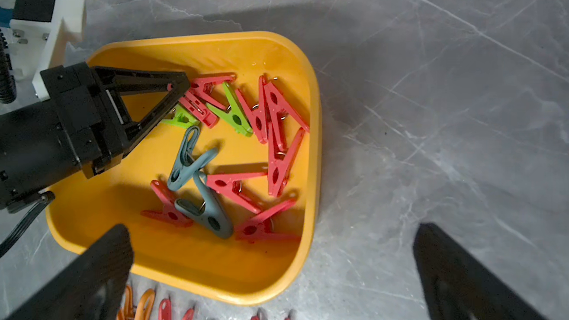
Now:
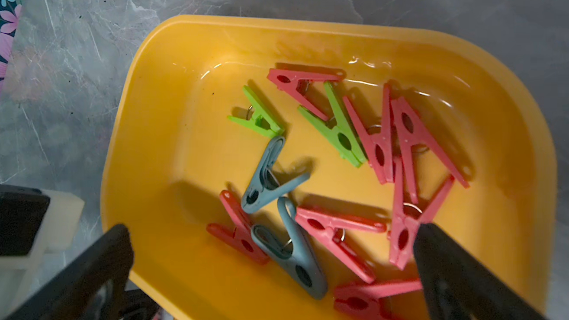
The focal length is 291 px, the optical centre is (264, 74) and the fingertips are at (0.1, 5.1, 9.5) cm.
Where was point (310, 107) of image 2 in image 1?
[213, 101]
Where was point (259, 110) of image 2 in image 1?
[181, 110]
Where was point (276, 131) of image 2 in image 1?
[193, 122]
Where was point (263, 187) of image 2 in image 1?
[182, 166]
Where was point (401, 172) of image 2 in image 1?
[272, 131]
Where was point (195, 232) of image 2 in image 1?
[133, 219]
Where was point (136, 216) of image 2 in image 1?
[84, 221]
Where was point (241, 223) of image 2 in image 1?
[167, 200]
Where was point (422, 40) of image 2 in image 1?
[271, 39]
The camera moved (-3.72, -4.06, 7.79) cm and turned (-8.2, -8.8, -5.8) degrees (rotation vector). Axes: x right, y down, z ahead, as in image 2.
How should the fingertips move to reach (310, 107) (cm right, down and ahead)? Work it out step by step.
Match in image 1: (213, 101)
Lens distortion: small
With the camera's turn undone = (213, 101) rotated by (8.2, 8.8, 5.8) degrees = (258, 56)
Disparity in x = 258 − 310 = -52 px
Pixels from centre = 258 − 264 = -6 px
Depth = (focal length × move right − pixels from centre × move ahead) / disparity = (291 × (-3.72) − (-6) × 7.79) / (-52) = (-1082.52 − (-46.74)) / (-52) = -1035.78 / (-52) = 19.9 cm
Right of the camera = (x − centre x) × depth / focal length = (310 − 264) × 19.9 / 291 = 3.1 cm
Down from the camera = (y − centre y) × depth / focal length = (107 − 74) × 19.9 / 291 = 2.3 cm
Offset = (right, down, depth) − fingertips = (3.1, 2.3, 19.9) − (0.1, 5.1, 9.5) = (3.0, -2.8, 10.4) cm
Would the fingertips close on that exact spot? no
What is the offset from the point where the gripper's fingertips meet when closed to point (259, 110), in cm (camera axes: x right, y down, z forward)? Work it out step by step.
Match in image 1: (181, 110)
Lens distortion: small
With the camera's turn undone = (181, 110) rotated by (8.2, 8.8, 5.8) degrees = (227, 62)
Disparity in y = 62 − 110 = -48 px
Pixels from centre = 62 − 74 = -12 px
Depth = (focal length × move down − pixels from centre × move ahead) / disparity = (291 × (-4.06) − (-12) × 7.79) / (-48) = (-1181.46 − (-93.48)) / (-48) = -1087.98 / (-48) = 22.7 cm
Right of the camera ≈ -0.4 cm
Down from the camera ≈ 2.6 cm
Offset = (right, down, depth) − fingertips = (-0.4, 2.6, 22.7) − (0.1, 5.1, 9.5) = (-0.5, -2.5, 13.2) cm
Would the fingertips close on that exact spot? no
